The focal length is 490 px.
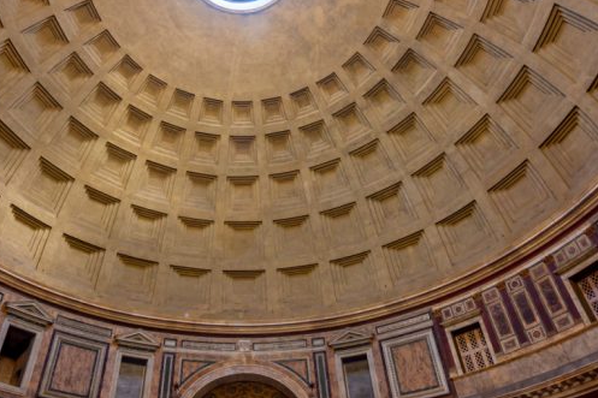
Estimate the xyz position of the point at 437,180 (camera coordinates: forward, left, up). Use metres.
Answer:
(20.90, -5.57, 0.75)

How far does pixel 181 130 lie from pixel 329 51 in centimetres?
743

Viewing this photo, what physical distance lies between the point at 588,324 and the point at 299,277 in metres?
10.8

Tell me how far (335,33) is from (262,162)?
6.54 metres

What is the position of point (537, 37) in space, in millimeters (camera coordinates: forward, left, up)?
(17174, -7761, 5333)

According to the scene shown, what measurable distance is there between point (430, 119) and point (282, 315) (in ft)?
33.5

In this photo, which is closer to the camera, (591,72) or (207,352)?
(591,72)

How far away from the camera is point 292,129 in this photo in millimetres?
22742

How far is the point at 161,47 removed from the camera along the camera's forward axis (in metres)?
20.5

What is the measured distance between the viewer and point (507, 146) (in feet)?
61.9

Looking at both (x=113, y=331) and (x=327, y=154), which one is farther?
(x=327, y=154)

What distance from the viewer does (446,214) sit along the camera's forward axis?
65.9 ft

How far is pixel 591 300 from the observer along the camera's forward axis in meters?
15.5

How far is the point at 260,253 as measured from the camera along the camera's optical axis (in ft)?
73.3

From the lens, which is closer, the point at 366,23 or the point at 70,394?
the point at 70,394

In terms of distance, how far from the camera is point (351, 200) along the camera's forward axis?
2213cm

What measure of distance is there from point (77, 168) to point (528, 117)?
17417 millimetres

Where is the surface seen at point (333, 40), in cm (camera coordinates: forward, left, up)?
(2107, -141, 675)

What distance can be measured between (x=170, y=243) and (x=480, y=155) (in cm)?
1331

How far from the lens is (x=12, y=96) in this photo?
57.2ft

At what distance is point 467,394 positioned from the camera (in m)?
16.6
